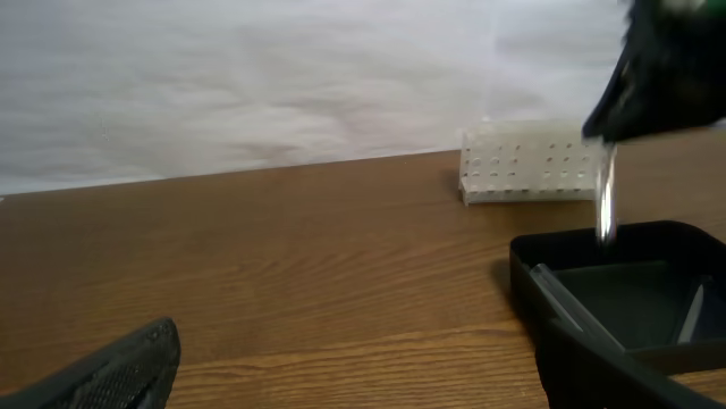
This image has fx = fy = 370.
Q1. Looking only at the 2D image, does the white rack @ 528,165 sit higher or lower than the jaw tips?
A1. higher

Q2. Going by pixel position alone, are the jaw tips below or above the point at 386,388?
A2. above

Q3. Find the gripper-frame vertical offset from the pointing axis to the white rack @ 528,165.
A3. down: 9 cm

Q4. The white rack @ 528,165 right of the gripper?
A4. yes

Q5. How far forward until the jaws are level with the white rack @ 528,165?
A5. 38 cm

